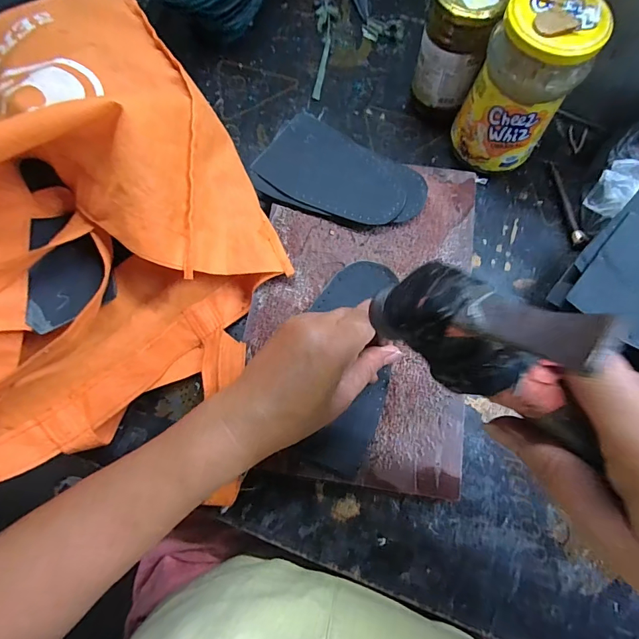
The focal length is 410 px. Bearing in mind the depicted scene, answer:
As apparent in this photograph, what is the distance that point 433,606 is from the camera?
29.2cm

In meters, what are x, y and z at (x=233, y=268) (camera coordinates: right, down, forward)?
(-0.071, -0.042, 0.335)

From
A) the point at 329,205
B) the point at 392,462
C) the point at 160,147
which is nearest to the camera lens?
the point at 160,147

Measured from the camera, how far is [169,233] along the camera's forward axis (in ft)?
0.962

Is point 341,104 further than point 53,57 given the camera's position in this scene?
Yes

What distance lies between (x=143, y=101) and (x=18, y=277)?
0.501 feet

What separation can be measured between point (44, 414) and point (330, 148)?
0.320 meters

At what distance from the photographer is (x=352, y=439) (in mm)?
308

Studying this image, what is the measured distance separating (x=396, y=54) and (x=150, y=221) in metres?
0.345

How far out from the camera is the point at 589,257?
1.062ft

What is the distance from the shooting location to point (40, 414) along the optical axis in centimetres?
29.6

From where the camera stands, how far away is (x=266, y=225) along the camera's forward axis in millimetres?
355

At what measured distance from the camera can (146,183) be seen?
27.1cm

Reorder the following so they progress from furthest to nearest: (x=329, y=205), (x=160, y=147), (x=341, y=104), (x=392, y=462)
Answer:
1. (x=341, y=104)
2. (x=329, y=205)
3. (x=392, y=462)
4. (x=160, y=147)

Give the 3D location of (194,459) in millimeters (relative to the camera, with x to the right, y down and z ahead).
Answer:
(-76, 85, 247)

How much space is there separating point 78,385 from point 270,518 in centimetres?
17.5

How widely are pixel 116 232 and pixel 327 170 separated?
18.9 cm

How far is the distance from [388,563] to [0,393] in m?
0.300

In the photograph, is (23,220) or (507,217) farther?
(507,217)

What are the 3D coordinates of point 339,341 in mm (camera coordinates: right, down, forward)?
(13, 13, 253)

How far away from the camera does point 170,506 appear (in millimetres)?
246

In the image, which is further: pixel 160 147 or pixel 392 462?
pixel 392 462

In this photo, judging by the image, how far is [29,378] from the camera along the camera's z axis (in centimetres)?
29.8
